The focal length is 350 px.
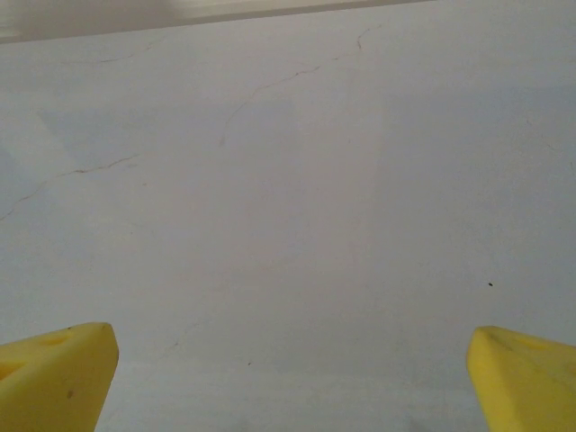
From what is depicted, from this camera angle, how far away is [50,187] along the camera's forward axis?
25.1 centimetres

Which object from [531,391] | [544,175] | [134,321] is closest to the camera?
[531,391]

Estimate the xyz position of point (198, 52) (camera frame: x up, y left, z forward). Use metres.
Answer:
(0.162, 0.087, 0.349)

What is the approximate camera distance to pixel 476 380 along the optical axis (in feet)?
0.29

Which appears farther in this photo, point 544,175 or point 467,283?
point 544,175

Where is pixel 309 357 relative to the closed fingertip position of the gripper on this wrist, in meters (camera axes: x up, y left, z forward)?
(-0.029, -0.009, 0.061)

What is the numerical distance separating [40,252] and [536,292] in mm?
270

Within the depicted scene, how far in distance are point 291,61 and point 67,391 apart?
0.30 meters

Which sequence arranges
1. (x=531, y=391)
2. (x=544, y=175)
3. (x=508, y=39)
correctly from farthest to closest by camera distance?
(x=508, y=39) > (x=544, y=175) > (x=531, y=391)

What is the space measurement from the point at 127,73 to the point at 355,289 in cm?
30.9

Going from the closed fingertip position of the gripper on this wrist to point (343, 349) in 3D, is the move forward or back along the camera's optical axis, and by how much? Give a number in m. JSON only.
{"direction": "forward", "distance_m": 0.061}

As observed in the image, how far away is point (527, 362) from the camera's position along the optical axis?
7.2 centimetres

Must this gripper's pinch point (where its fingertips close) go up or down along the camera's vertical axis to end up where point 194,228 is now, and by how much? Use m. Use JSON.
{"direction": "up", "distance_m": 0.026}

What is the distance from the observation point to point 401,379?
14.5 centimetres

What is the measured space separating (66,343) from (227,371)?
0.09 metres

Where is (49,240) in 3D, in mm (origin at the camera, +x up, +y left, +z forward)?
(-15, 148, 219)

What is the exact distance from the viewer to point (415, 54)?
0.29m

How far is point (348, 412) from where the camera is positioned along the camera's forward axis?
0.14m

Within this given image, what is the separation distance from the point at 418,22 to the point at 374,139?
172mm

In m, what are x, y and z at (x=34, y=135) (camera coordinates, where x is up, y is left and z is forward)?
(0.068, 0.213, 0.296)

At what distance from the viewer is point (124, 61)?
36.0 centimetres

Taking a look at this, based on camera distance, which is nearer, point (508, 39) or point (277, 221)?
point (277, 221)

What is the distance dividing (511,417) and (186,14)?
0.47 metres

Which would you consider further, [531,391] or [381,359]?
[381,359]

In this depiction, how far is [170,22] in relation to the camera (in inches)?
16.60

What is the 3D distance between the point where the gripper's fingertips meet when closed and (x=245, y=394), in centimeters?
7.2

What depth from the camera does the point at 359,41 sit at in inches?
12.55
